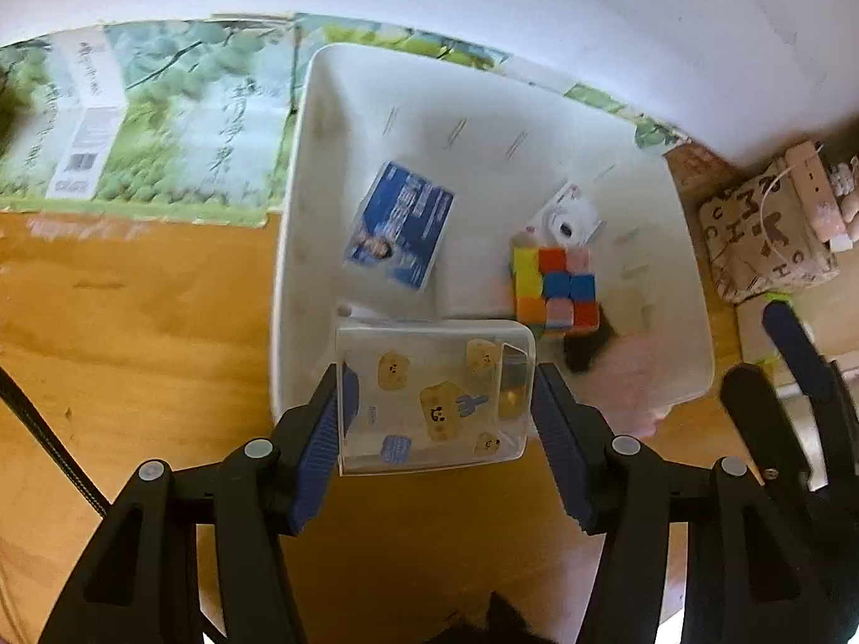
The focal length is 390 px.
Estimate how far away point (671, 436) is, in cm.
32.2
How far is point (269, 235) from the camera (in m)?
0.251
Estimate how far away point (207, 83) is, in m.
0.237
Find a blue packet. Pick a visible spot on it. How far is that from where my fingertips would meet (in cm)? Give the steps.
Where the fingertips would meet: pixel (437, 374), depth: about 13.1 cm
Blue packet: pixel (400, 220), depth: about 24.8 cm
Forward = object depth - fingertip depth = 24.8 - 13.1 = 11.7 cm
Right of the fingertips: about -2.4 cm
Down from the fingertips: about -6.9 cm
Straight-line distance = sqrt(forward^2 + right^2 + down^2) = sqrt(11.7^2 + (-2.4)^2 + (-6.9)^2) = 13.8 cm
